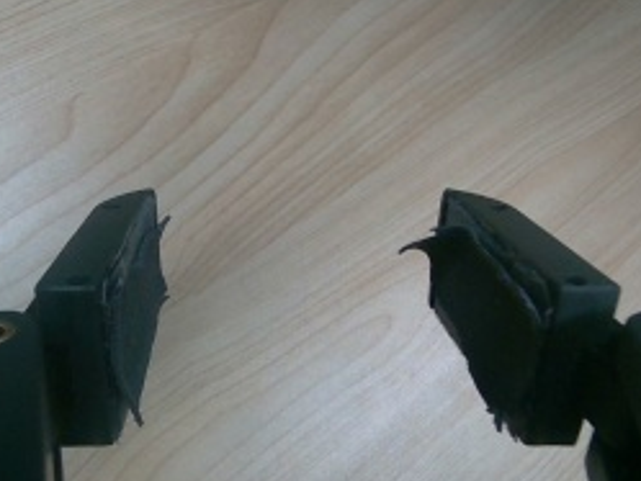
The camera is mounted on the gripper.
**Question:** Figure out whether point column 130, row 243 or point column 438, row 165 is nearer the camera.
A. point column 130, row 243
B. point column 438, row 165
**Answer:** A

**Question:** Is the camera more than 8.5 cm away from point column 124, row 191?
A. No
B. Yes
**Answer:** B

**Question:** Find the depth of point column 142, row 448.
A. 5.7 cm
B. 17.0 cm
C. 3.3 cm
D. 9.9 cm
**Answer:** B

**Question:** Judging from the image, how far is point column 142, row 448 from point column 196, row 405?
**Answer:** 2.1 cm

